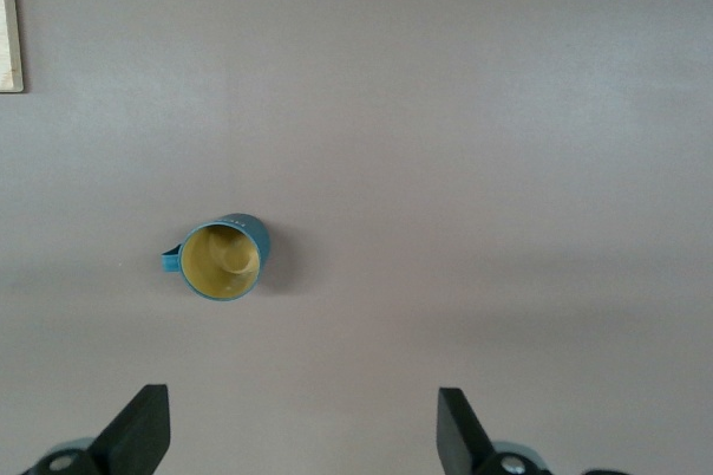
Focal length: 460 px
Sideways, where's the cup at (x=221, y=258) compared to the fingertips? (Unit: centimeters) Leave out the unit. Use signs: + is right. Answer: -12.6
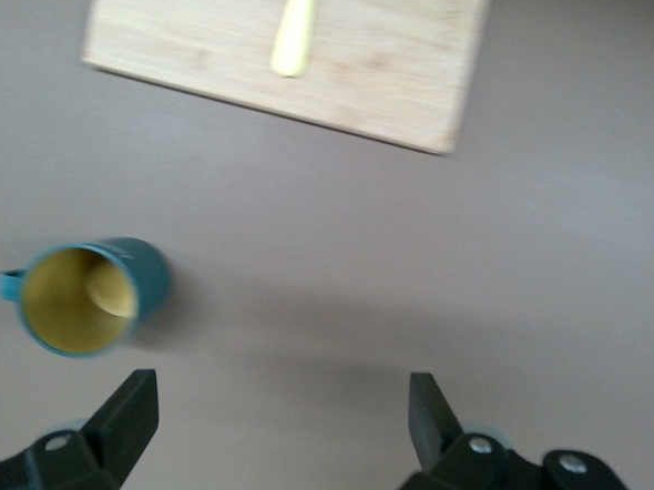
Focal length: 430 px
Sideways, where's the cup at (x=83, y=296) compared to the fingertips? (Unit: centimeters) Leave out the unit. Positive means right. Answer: -19.2
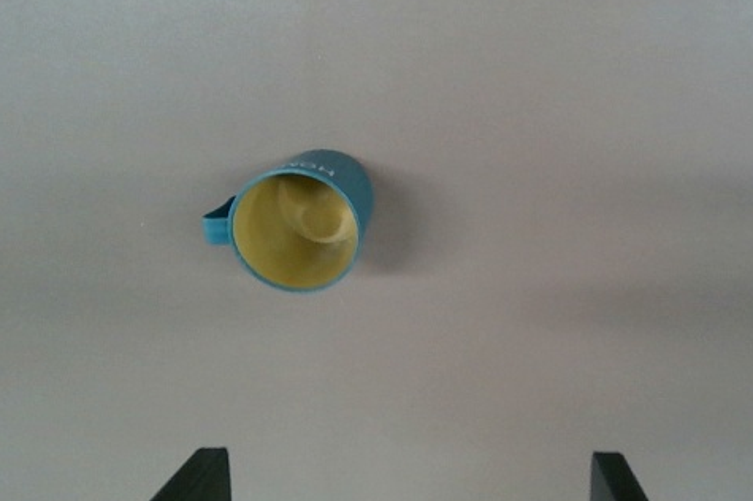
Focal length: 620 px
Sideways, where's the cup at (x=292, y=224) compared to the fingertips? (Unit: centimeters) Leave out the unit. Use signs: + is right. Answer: -11.5
